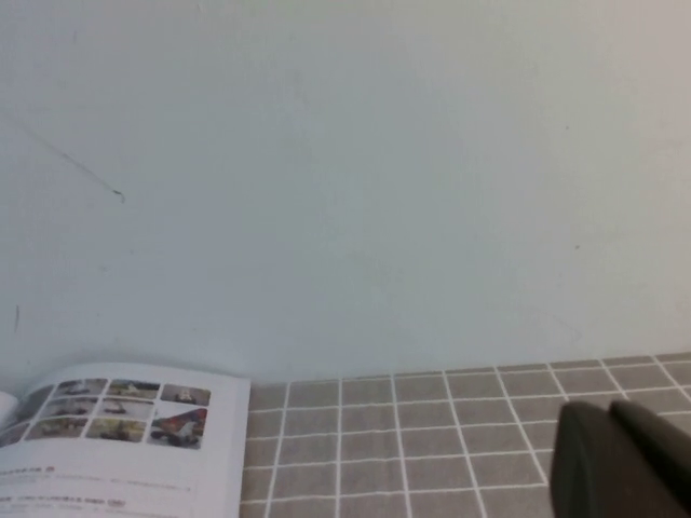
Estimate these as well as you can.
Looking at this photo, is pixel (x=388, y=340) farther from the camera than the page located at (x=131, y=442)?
yes
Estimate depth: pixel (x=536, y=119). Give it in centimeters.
about 51.7 cm
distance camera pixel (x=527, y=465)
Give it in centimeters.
about 47.7 cm
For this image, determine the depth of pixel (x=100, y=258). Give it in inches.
about 22.1 in
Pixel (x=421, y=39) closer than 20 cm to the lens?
no
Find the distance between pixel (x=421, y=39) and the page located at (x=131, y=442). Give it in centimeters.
about 36.7 cm
